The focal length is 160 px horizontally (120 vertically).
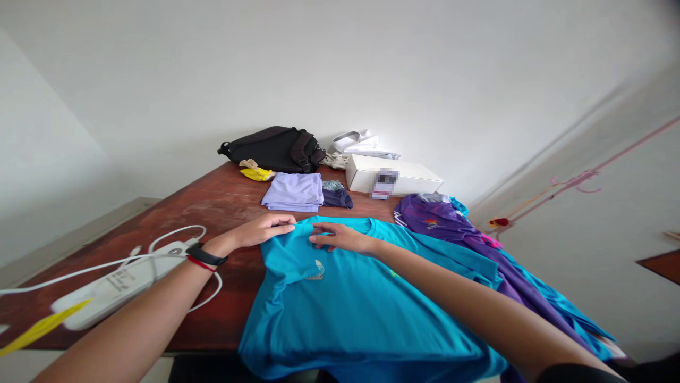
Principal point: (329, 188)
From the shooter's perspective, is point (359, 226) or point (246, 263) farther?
point (359, 226)

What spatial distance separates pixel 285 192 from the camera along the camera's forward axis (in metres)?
0.52

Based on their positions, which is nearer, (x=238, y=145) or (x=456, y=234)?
(x=456, y=234)

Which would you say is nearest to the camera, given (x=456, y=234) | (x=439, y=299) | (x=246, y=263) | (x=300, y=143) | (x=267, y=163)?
(x=439, y=299)

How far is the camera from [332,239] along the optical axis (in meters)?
0.32

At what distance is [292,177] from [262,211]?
0.689 feet

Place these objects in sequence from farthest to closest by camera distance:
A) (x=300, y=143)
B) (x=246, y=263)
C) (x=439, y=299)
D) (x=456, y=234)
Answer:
(x=300, y=143) > (x=456, y=234) > (x=246, y=263) > (x=439, y=299)

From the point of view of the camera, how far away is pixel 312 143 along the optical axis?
2.644 ft

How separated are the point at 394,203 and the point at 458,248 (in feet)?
0.87

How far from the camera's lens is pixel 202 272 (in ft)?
0.81

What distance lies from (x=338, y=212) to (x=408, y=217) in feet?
0.76

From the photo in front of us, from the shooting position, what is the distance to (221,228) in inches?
16.09

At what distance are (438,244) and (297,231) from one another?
0.36m

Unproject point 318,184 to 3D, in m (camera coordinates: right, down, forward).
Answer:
(-0.041, -0.021, 0.619)

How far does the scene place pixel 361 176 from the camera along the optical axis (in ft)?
1.99

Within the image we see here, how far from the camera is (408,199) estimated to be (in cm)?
61.2

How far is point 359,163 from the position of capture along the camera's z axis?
2.144ft

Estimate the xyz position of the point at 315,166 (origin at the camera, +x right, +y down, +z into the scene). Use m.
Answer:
(-0.058, -0.124, 0.669)

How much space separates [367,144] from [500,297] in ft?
2.78

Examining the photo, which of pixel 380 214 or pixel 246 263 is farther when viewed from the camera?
pixel 380 214

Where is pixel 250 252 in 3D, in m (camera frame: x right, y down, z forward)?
(-0.174, 0.182, 0.359)

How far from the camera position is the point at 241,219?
0.44 m

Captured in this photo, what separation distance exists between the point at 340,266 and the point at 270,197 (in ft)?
1.03
